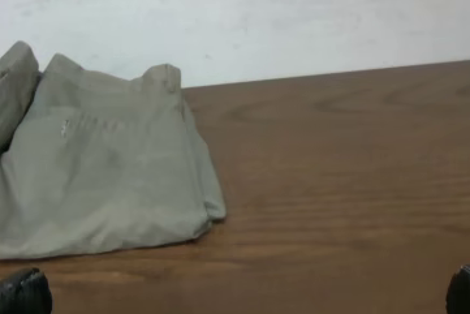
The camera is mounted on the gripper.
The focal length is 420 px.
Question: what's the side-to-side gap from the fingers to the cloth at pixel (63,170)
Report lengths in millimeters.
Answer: Left by 171 mm.

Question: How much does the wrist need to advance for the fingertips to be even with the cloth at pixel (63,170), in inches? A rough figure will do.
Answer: About 10 in.

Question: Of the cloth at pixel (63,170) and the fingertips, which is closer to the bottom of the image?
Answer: The fingertips.

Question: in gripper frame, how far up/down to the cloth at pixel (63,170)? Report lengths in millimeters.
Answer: Down by 123 mm.

